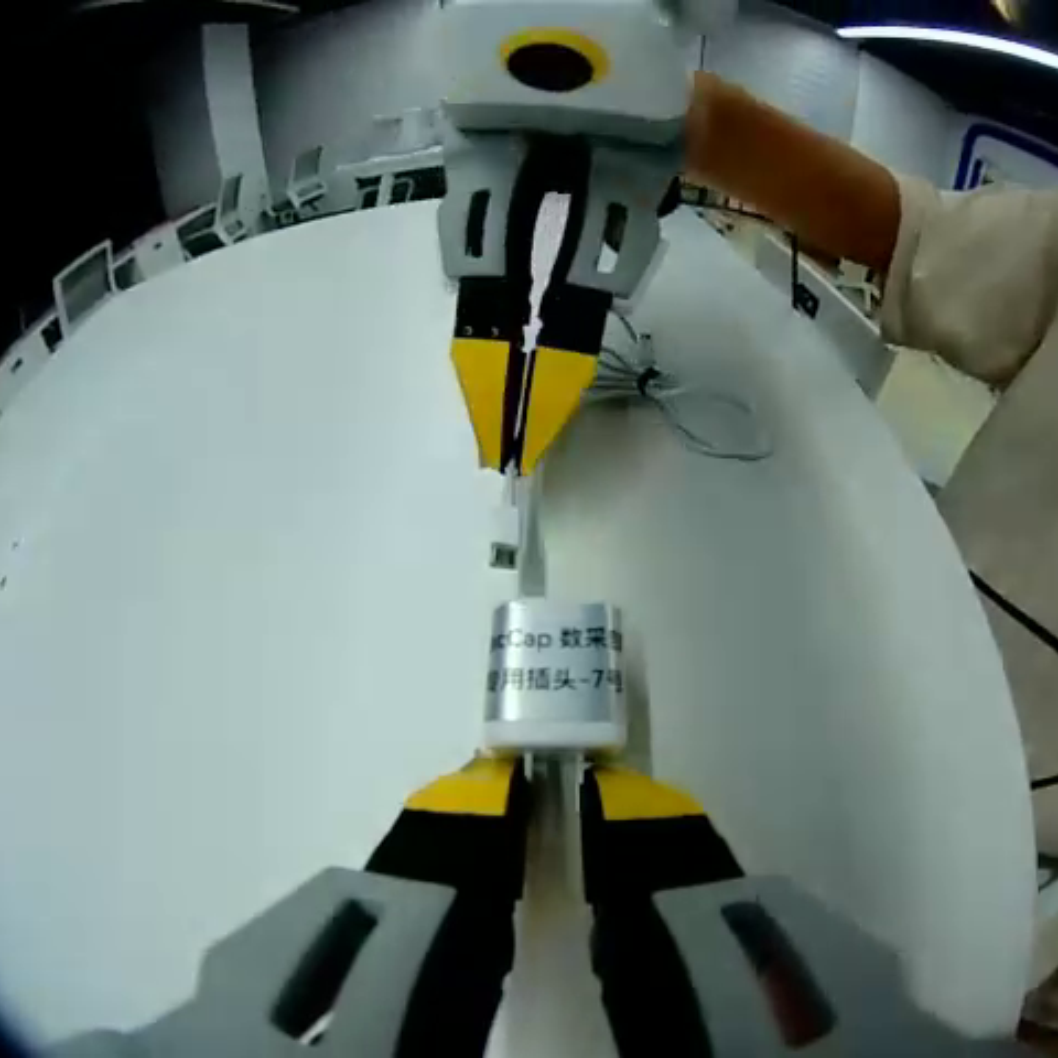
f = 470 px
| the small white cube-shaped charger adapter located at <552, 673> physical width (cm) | 3.2 |
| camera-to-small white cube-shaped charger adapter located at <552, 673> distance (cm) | 10.6 |
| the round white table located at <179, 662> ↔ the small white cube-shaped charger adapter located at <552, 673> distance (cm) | 15.6 |
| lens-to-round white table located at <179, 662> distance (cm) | 14.3 |
